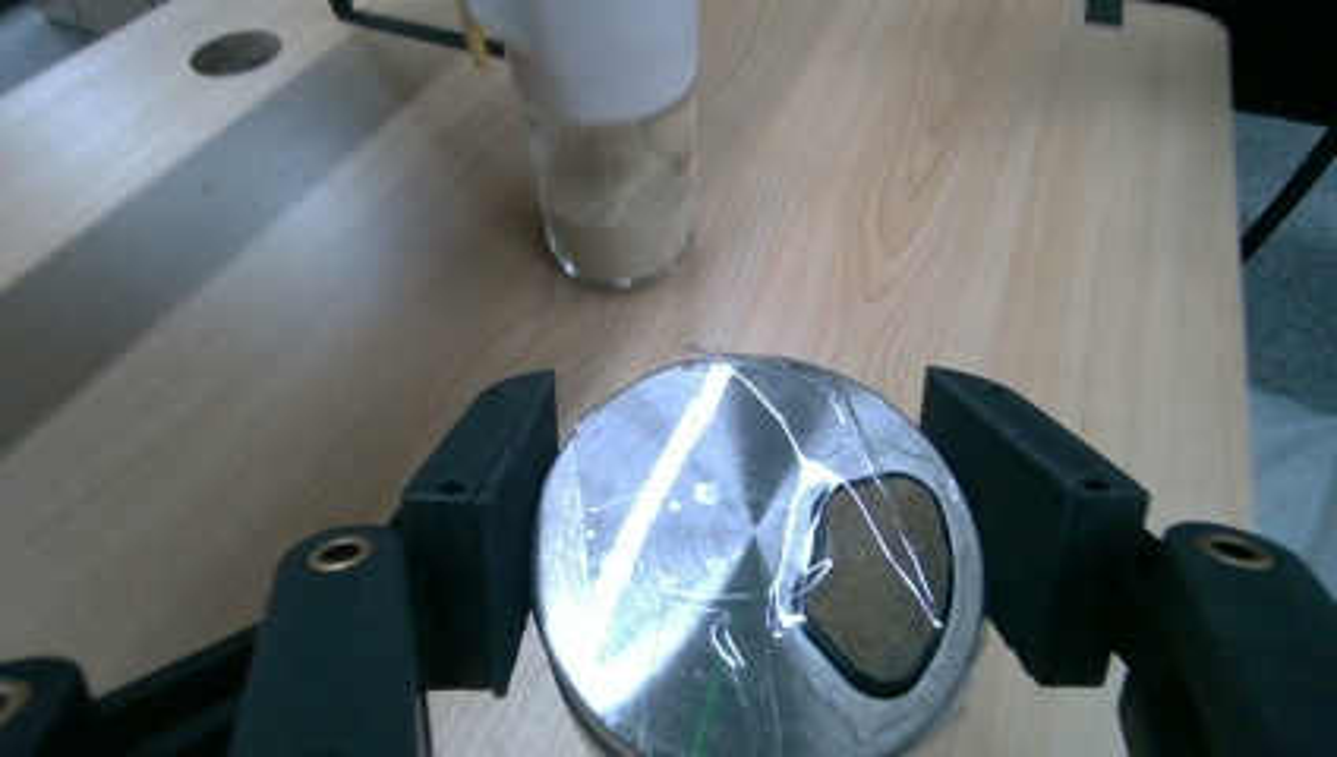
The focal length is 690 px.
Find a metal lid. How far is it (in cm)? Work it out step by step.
Pixel: (758, 581)
Endpoints: (537, 555), (979, 555)
Size in the image = 979 - 537 = 442 px
True size: about 5.2 cm
Depth = focal length * true size / size in the image = 690 * 5.2 / 442 = 8.1 cm
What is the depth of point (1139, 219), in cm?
43.3
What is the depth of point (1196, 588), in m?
0.061
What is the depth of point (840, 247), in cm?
41.8
